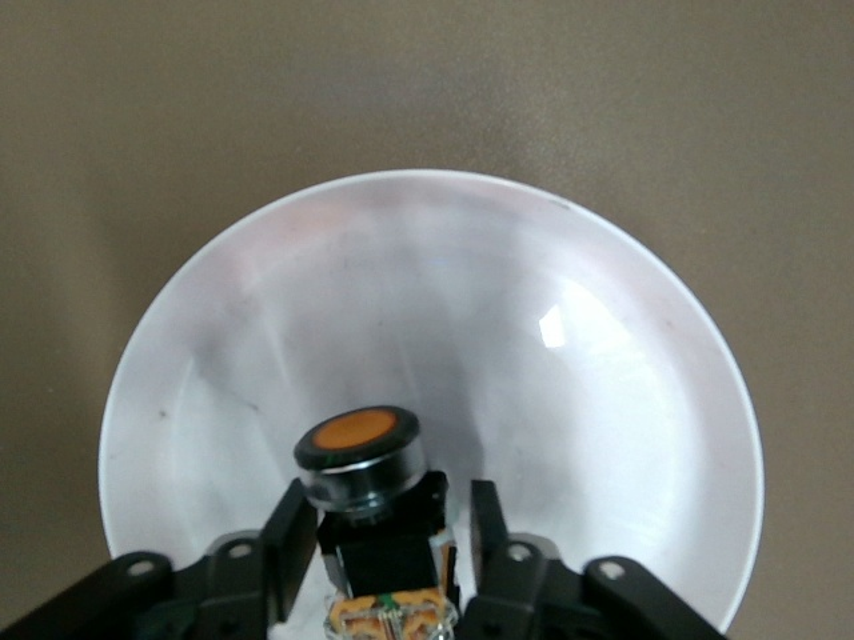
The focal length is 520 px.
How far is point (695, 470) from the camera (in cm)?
14.9
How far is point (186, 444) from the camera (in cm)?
15.6
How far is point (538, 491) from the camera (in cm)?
15.6
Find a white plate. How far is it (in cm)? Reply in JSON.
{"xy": [470, 300], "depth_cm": 14.6}
